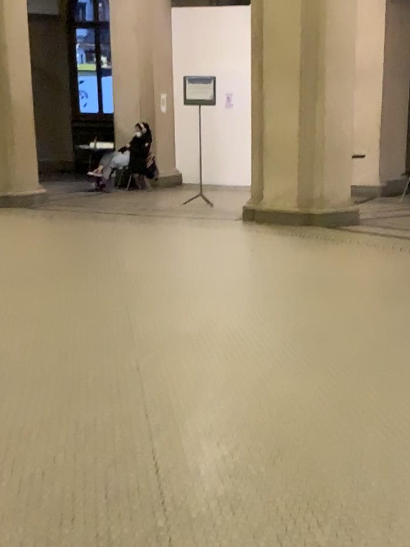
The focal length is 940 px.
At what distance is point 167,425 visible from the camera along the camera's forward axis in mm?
4142

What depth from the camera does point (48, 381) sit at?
4800mm

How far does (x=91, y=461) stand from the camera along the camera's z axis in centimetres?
376

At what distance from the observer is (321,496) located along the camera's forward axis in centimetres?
335

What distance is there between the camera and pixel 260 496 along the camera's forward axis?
3369 mm
